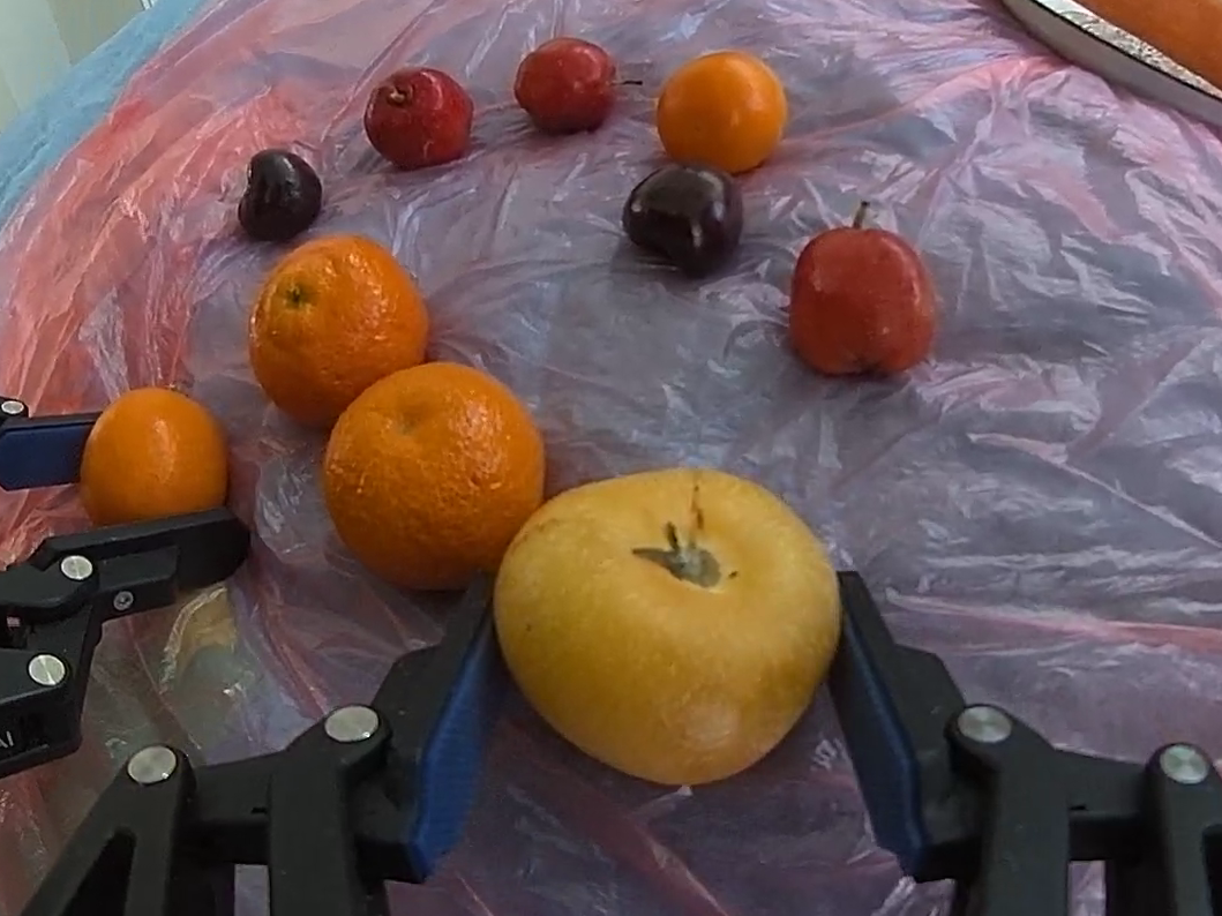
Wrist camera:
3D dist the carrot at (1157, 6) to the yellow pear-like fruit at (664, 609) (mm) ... 337
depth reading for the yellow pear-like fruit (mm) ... 92
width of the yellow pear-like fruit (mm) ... 49
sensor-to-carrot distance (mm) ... 229
